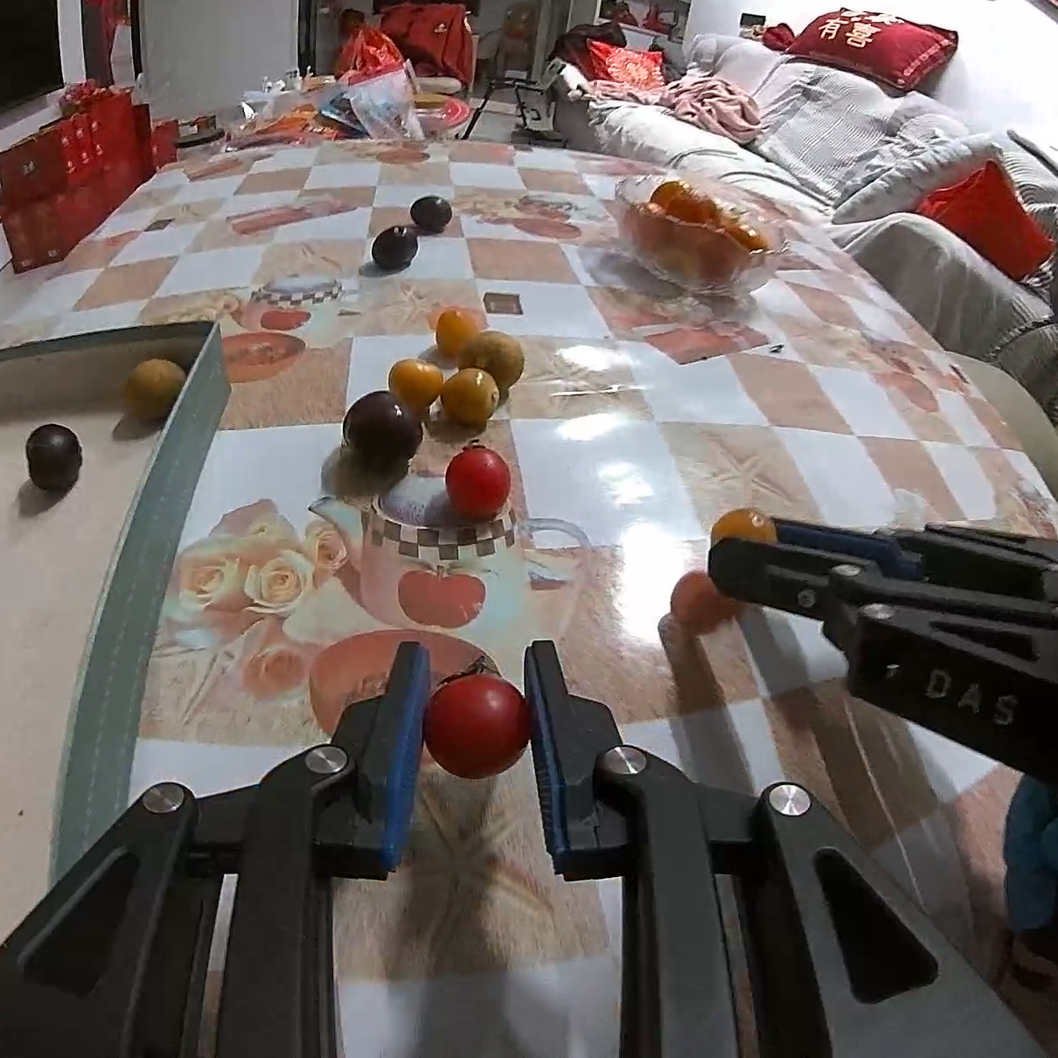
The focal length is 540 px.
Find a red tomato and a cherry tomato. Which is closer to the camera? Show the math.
Red tomato: pixel (479, 716), depth ≈ 10.4 cm
Cherry tomato: pixel (479, 476), depth ≈ 17.3 cm
Comparison: 10.4 < 17.3
Closer to the camera: red tomato
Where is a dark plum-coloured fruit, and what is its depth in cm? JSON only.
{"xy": [52, 448], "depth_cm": 15.4}
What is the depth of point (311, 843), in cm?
6.1
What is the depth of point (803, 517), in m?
0.20
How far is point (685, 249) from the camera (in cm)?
28.4
